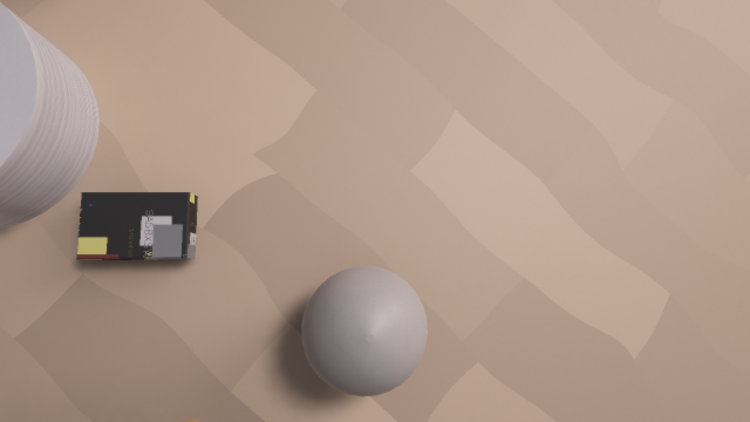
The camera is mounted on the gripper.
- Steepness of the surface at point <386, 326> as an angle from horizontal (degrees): 16
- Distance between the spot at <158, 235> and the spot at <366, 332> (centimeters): 11
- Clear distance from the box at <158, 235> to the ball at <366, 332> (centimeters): 6
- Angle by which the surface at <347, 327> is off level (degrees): 21
